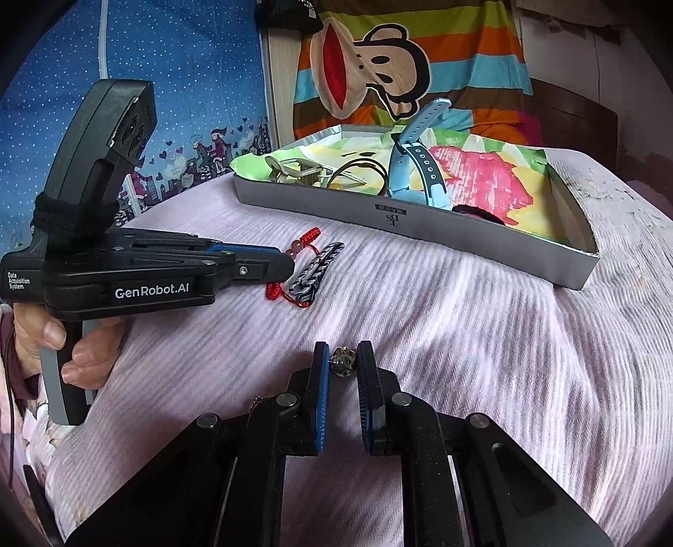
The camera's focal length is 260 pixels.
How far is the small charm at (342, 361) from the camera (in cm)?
11.7
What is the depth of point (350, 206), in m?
0.19
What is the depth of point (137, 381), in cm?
10.2
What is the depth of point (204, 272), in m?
0.10
